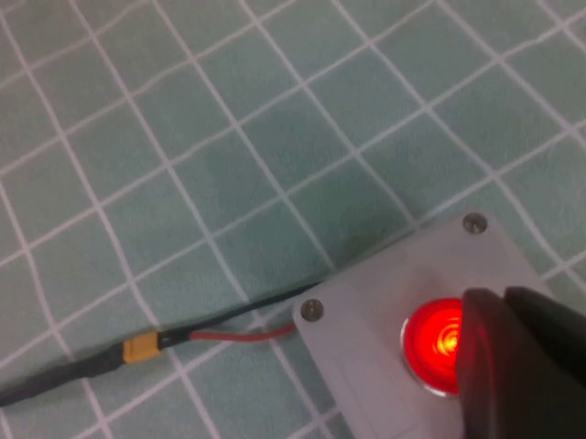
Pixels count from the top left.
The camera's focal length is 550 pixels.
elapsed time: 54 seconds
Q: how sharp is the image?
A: a bit soft and grainy
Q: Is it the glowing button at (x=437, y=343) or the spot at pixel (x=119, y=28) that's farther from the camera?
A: the spot at pixel (x=119, y=28)
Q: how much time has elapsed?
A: 54 seconds
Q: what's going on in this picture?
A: a pale square plate with screws in its corners and a lit red button sits on a green tiled surface, with a dark cable running off to the left and a dark gripper partly covering the right side.
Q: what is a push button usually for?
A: pressing to switch or trigger something
